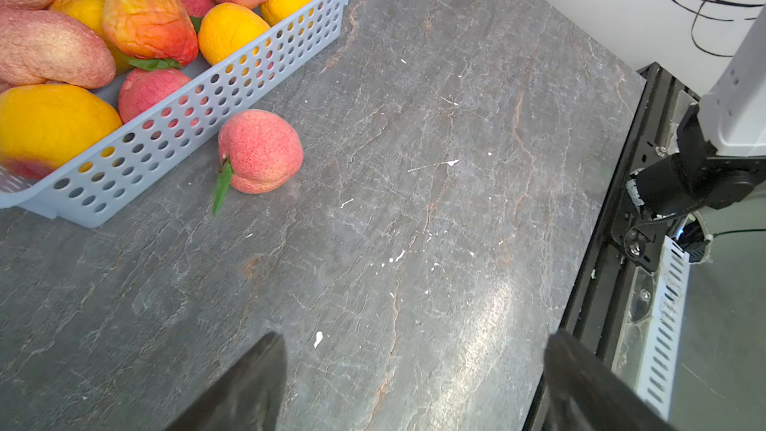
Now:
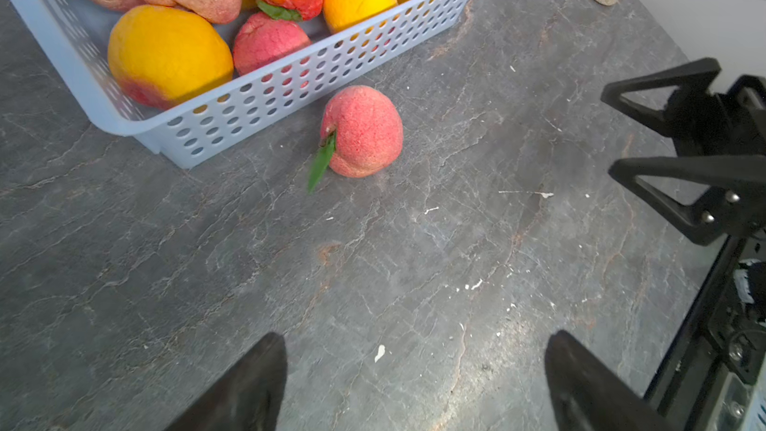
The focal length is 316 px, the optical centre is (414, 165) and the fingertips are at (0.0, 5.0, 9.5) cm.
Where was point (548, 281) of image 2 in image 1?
[465, 235]
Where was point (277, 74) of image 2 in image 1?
[158, 118]
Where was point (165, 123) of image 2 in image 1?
[49, 186]
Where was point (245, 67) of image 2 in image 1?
[128, 120]
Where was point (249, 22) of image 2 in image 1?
[128, 79]
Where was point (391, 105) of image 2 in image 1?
[279, 120]
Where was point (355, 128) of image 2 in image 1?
[244, 148]
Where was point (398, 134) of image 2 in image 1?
[291, 143]
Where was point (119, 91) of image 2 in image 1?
[3, 173]
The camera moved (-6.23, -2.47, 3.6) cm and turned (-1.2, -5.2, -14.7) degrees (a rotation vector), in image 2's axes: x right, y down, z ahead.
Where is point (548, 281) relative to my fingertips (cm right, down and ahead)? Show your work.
In image 1: (465, 235)
Lens distortion: small
Without the rotation = (465, 235) rotated by (1.2, 5.2, 14.7) degrees = (475, 244)
Shift in x = 475 − 548 = -73 px
Pixels from centre = 475 − 414 = 61 px
Depth = (focal length × move right − pixels from centre × move ahead) / shift = (316 × (-6.23) − 61 × 3.6) / (-73) = (-1968.68 − 219.6) / (-73) = -2188.28 / (-73) = 30.0 cm
Right of the camera ≈ 12.7 cm
Down from the camera ≈ 10.3 cm
From the fingertips = (right, down, depth) − fingertips = (12.7, 10.3, 30.0) − (0.0, 5.0, 9.5) = (12.7, 5.3, 20.5) cm
Between the fingers? no
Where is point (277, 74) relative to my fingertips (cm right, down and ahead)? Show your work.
In image 1: (158, 118)
Lens distortion: small
Without the rotation = (158, 118) rotated by (1.2, 5.2, 14.7) degrees = (220, 58)
Shift in x = 220 − 277 = -57 px
Pixels from centre = 220 − 414 = -194 px
Depth = (focal length × move right − pixels from centre × move ahead) / shift = (316 × (-6.23) − (-194) × 3.6) / (-57) = (-1968.68 − (-698.4)) / (-57) = -1270.28 / (-57) = 22.3 cm
Right of the camera ≈ -9.7 cm
Down from the camera ≈ -6.0 cm
From the fingertips = (right, down, depth) − fingertips = (-9.7, -6.0, 22.3) − (0.0, 5.0, 9.5) = (-9.7, -11.0, 12.8) cm
Between the fingers? no
